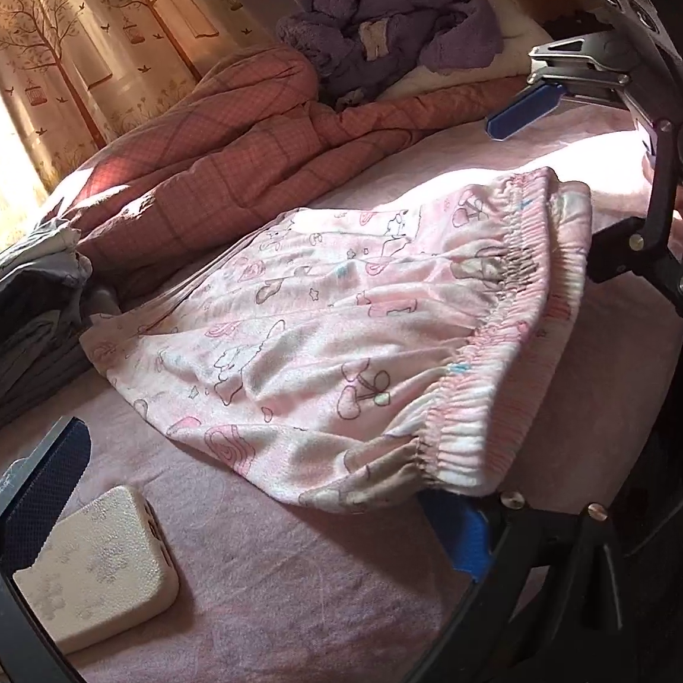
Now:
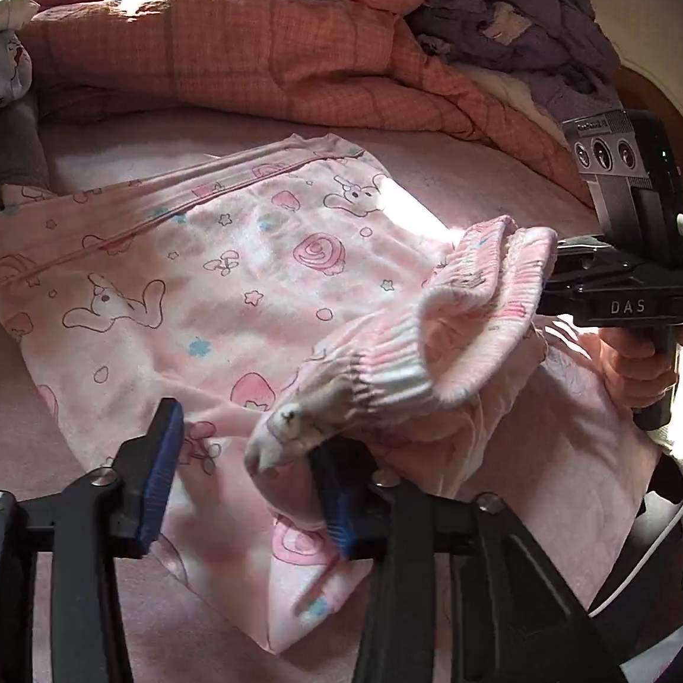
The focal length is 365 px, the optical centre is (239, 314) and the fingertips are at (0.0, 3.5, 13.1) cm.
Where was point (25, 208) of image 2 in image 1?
[103, 321]
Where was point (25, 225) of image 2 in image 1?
[105, 328]
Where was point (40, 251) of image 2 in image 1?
[115, 338]
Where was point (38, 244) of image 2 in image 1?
[113, 335]
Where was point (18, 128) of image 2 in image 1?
[99, 298]
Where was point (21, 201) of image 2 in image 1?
[100, 319]
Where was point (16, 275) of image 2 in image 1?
[103, 350]
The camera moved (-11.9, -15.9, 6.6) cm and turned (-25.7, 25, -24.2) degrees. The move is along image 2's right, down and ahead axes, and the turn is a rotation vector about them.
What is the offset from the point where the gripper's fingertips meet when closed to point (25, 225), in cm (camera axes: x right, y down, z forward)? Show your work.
Match in image 1: (105, 328)
Lens distortion: noticeable, but triangulation still works here
With the camera's turn undone = (105, 328) rotated by (25.7, -25, 24.2) degrees = (-114, -8)
Parallax in y = -8 − 225 = -233 px
Pixels from centre = -8 − 314 = -322 px
Depth = (focal length × move down − pixels from centre × move ahead) ÷ parallax = (365 × (-15.9) − (-322) × 6.6) ÷ (-233) = (-5803.5 − (-2125.2)) ÷ (-233) = -3678.3 ÷ (-233) = 15.8 cm
Right of the camera ≈ -10.8 cm
Down from the camera ≈ -4.5 cm
Offset = (right, down, depth) − fingertips = (-10.8, -4.5, 15.8) − (0.0, 3.5, 13.1) = (-10.8, -8.0, 2.7) cm
Between the fingers? no
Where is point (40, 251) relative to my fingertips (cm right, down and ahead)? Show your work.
Match in image 1: (115, 338)
Lens distortion: noticeable, but triangulation still works here
With the camera's turn undone = (115, 338) rotated by (25.7, -25, 24.2) degrees = (-98, 20)
Parallax in y = 20 − 251 = -231 px
Pixels from centre = 20 − 314 = -294 px
Depth = (focal length × move down − pixels from centre × move ahead) ÷ parallax = (365 × (-15.9) − (-294) × 6.6) ÷ (-231) = (-5803.5 − (-1940.4)) ÷ (-231) = -3863.1 ÷ (-231) = 16.7 cm
Right of the camera ≈ -10.3 cm
Down from the camera ≈ -3.2 cm
Offset = (right, down, depth) − fingertips = (-10.3, -3.2, 16.7) − (0.0, 3.5, 13.1) = (-10.3, -6.7, 3.6) cm
Between the fingers? no
